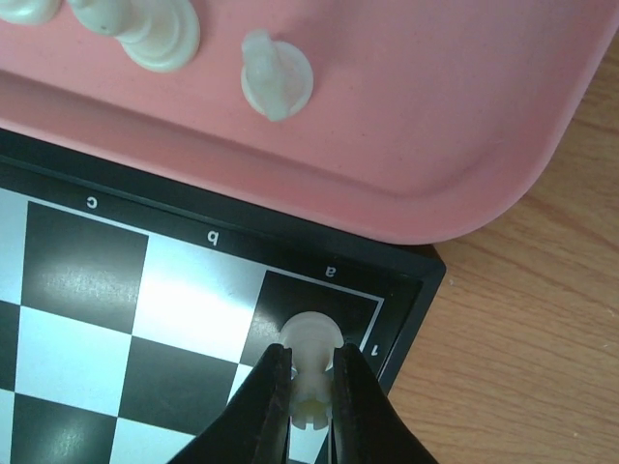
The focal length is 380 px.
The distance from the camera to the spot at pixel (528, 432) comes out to 0.138 m.
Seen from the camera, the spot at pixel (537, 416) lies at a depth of 0.135 m.
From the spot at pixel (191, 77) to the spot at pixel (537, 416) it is 0.160 m.
